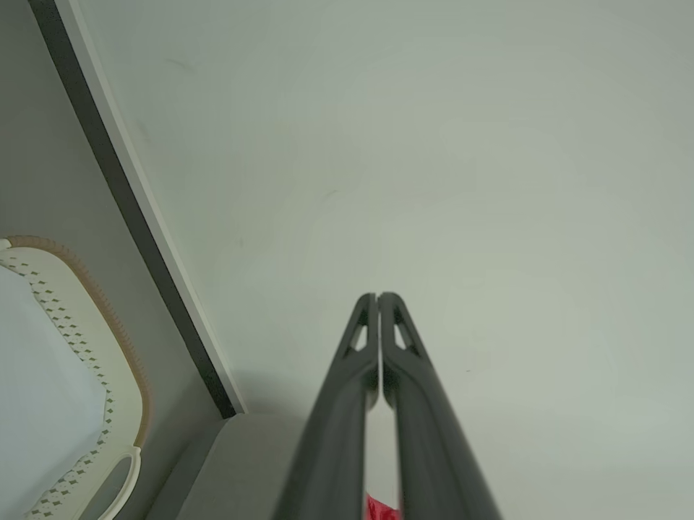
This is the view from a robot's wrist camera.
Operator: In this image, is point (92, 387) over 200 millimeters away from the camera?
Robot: yes
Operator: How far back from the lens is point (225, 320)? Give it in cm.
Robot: 74.0 centimeters
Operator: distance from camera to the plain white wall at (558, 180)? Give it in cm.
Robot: 51.8 centimeters
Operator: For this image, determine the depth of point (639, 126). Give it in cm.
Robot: 46.6 centimeters
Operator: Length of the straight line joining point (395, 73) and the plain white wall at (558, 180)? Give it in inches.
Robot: 11.4 inches
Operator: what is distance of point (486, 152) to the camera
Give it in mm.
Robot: 516 millimeters
